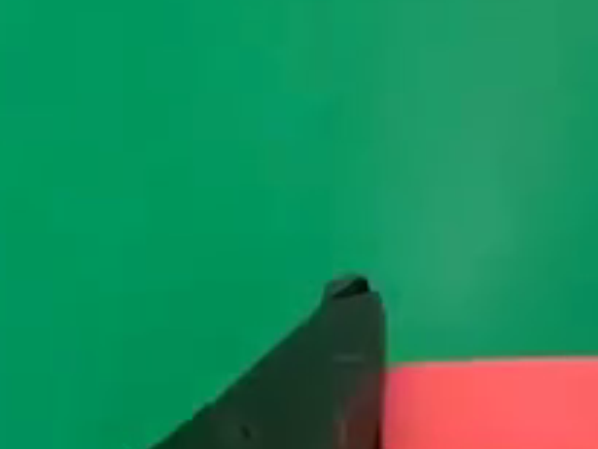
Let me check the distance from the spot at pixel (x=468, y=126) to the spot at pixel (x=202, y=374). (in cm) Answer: ~9.7 centimeters
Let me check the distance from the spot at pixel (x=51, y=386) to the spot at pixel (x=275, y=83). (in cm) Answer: ~9.7 centimeters
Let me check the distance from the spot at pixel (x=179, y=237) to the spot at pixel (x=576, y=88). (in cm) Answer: ~11.8 centimeters
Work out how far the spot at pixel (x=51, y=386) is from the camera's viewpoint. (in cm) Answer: Somewhere near 25.2 centimeters.
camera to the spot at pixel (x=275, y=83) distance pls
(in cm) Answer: About 26.3 centimeters.
